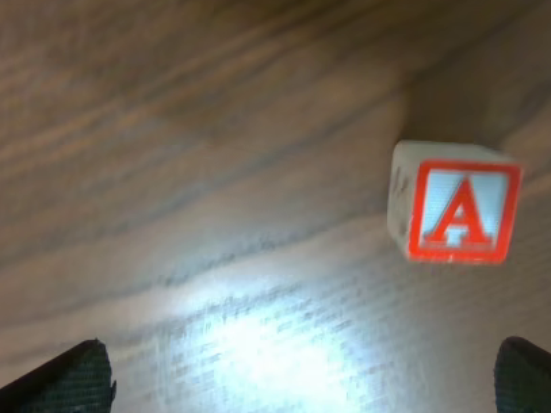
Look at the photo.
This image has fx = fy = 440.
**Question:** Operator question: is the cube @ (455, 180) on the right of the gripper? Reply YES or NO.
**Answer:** YES

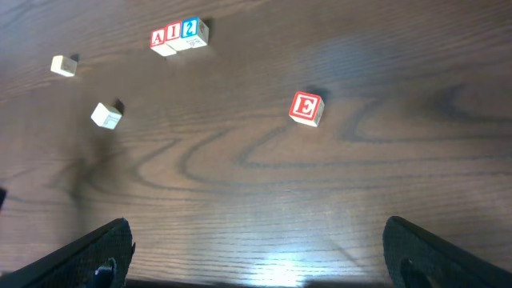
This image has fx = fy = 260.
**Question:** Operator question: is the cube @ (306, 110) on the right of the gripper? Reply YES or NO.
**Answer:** YES

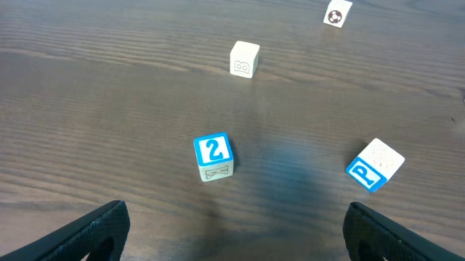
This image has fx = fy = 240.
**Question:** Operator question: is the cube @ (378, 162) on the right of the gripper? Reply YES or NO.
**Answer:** YES

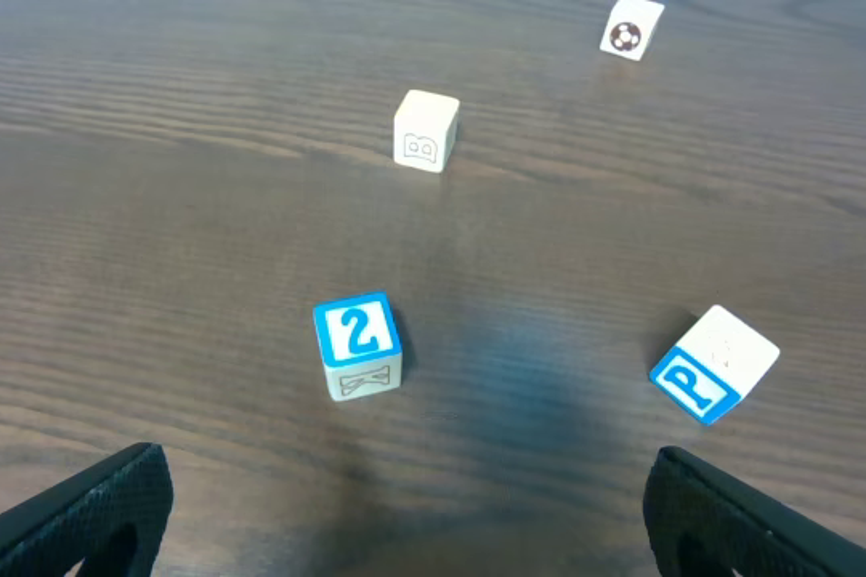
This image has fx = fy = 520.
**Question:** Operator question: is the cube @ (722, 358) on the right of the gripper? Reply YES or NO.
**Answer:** YES

